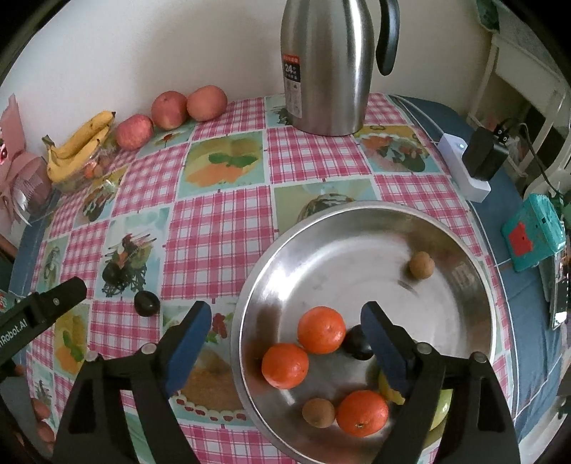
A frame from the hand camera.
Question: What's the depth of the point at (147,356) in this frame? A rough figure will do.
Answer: The point at (147,356) has a depth from the camera of 0.06 m.

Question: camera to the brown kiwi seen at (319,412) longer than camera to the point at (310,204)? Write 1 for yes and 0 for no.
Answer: 0

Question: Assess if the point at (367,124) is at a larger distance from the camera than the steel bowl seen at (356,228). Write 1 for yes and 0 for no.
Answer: 1

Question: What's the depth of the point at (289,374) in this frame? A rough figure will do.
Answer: The image puts the point at (289,374) at a depth of 0.13 m.

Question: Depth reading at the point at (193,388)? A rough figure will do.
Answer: Measured from the camera, the point at (193,388) is 0.15 m away.

